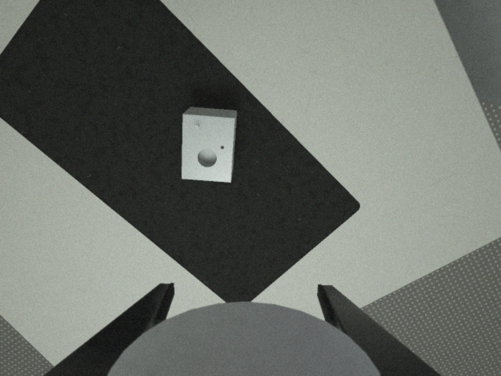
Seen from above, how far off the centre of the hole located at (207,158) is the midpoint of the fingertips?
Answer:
2.1 in
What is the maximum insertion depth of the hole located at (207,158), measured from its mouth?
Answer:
0.6 in
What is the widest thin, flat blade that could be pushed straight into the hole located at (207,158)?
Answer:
0.9 in
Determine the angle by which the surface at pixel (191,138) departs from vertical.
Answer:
90°
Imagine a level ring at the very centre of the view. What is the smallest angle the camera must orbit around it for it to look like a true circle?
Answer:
20°
